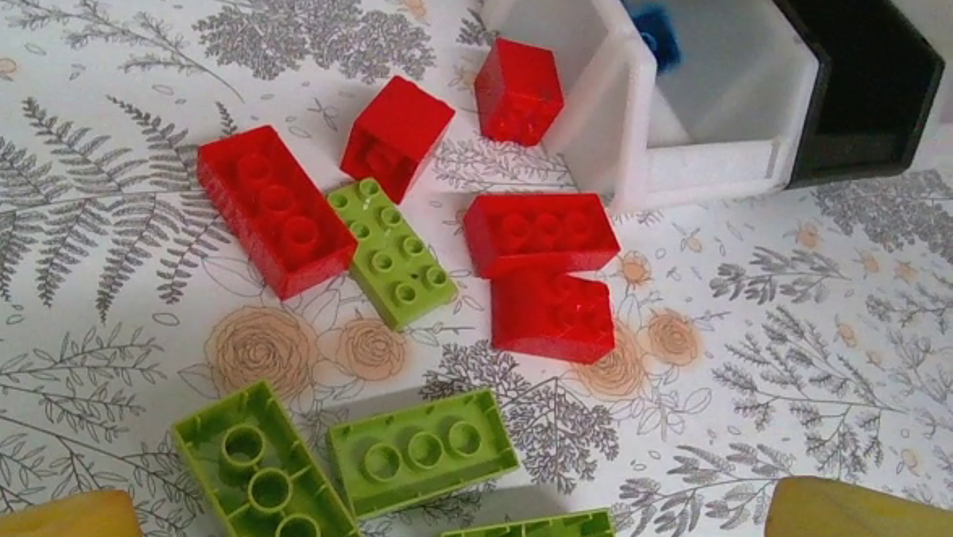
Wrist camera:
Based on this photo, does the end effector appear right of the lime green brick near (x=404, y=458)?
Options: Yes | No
Yes
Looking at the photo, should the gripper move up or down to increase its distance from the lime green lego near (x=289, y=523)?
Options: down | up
up
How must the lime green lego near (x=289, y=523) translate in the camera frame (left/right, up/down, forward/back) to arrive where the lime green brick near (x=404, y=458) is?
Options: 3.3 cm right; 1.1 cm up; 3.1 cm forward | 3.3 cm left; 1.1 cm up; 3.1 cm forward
3.3 cm right; 1.1 cm up; 3.1 cm forward
